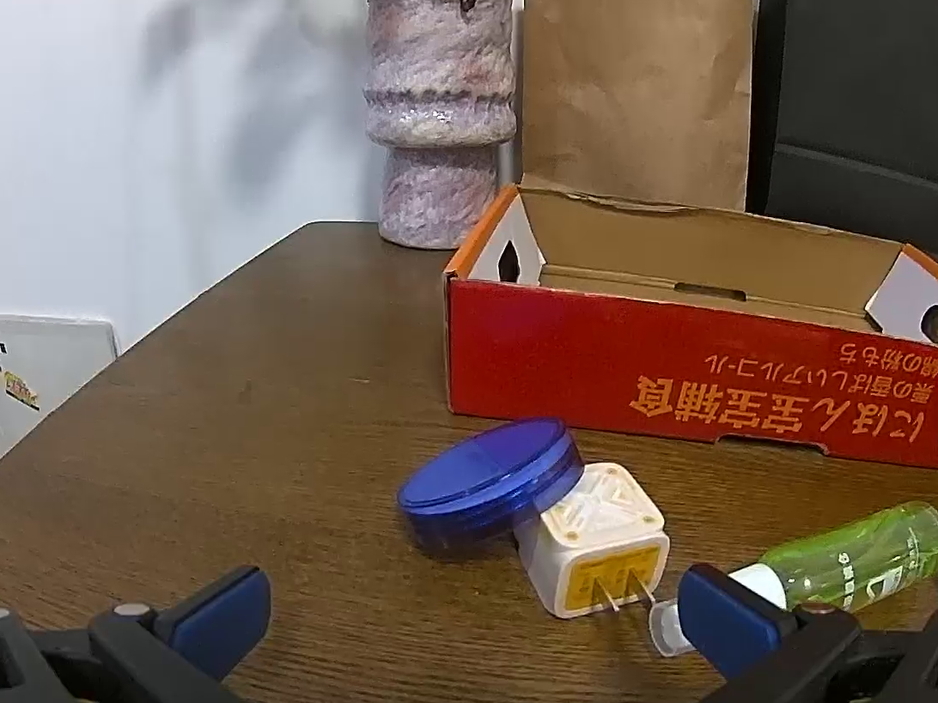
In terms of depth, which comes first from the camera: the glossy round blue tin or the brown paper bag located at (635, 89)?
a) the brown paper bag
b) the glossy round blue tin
b) the glossy round blue tin

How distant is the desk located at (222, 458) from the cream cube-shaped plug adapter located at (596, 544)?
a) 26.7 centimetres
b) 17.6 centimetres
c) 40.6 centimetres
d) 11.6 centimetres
b) 17.6 centimetres

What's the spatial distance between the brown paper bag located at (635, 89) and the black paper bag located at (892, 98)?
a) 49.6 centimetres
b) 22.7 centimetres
b) 22.7 centimetres

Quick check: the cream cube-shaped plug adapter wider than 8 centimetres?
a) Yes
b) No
b) No

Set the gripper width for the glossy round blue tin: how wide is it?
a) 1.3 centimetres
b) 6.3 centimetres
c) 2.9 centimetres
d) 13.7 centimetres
b) 6.3 centimetres

